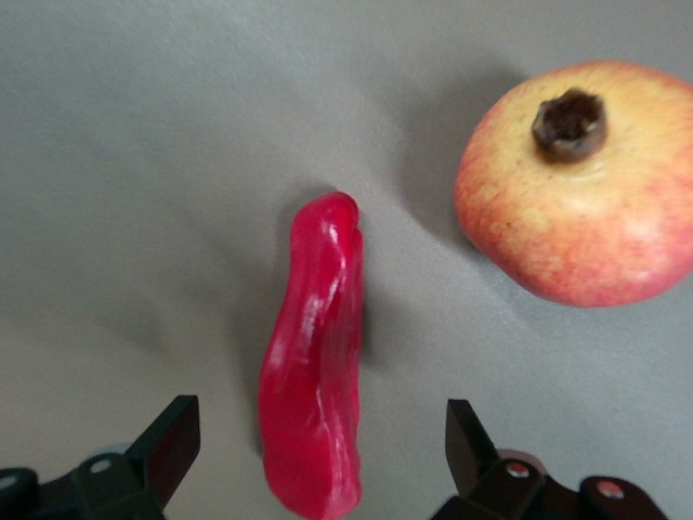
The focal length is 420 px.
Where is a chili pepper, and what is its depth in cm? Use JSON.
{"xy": [309, 374], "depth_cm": 16.0}
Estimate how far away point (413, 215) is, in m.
0.176
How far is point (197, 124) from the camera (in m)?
0.166
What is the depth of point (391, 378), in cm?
19.0
